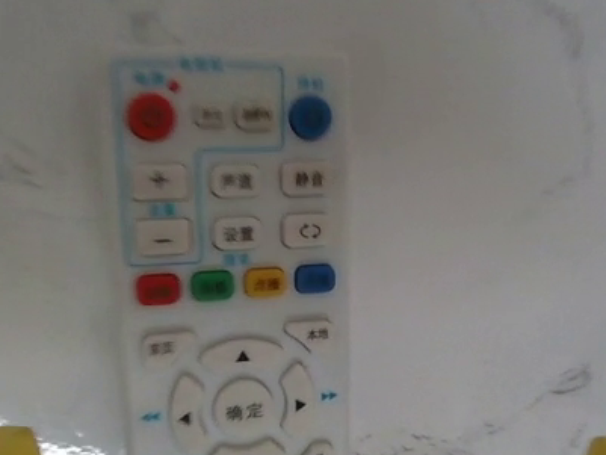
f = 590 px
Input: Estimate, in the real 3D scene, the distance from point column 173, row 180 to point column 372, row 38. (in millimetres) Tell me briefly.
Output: Going straight from point column 173, row 180 to point column 372, row 38 covers 58 mm.
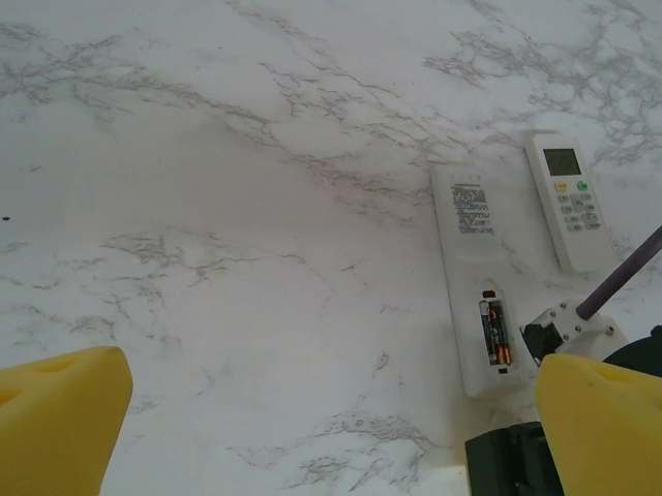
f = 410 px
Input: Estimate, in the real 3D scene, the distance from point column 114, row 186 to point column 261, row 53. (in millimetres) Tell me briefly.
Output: Going straight from point column 114, row 186 to point column 261, row 53 covers 159 mm.
